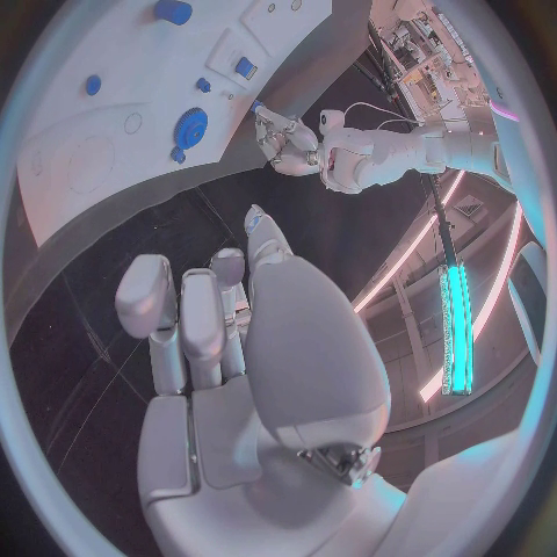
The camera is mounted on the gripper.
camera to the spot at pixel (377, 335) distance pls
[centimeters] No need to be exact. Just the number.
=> 232
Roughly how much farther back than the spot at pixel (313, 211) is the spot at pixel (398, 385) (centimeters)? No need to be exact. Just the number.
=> 74
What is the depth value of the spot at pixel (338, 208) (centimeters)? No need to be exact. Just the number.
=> 100
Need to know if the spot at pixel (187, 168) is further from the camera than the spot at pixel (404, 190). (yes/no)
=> No.
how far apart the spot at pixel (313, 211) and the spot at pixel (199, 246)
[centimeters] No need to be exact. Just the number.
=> 74
